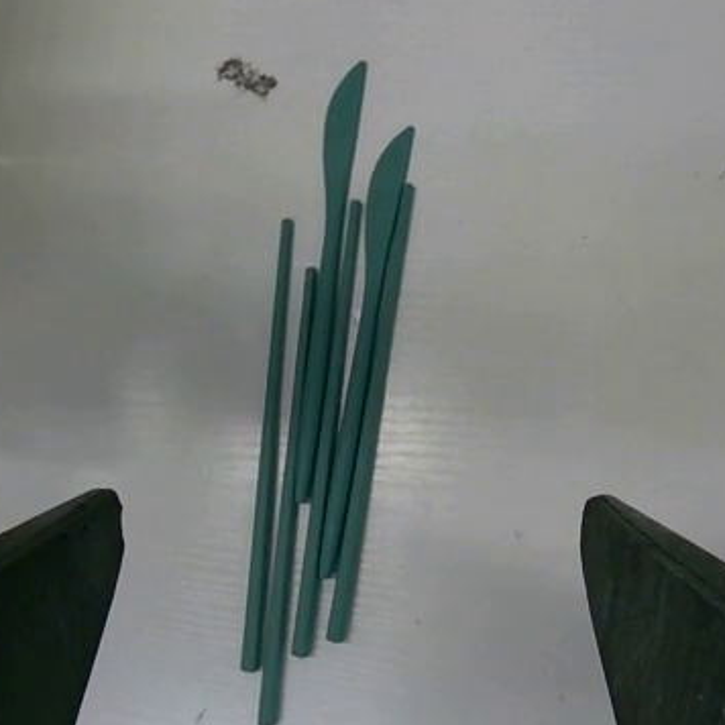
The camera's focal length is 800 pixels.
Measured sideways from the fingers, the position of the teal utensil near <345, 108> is 1.0cm left.
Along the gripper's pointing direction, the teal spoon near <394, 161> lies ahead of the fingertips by 21.4cm.
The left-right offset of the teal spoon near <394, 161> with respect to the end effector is 1.1cm right.
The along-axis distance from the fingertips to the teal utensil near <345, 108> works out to 23.8cm.
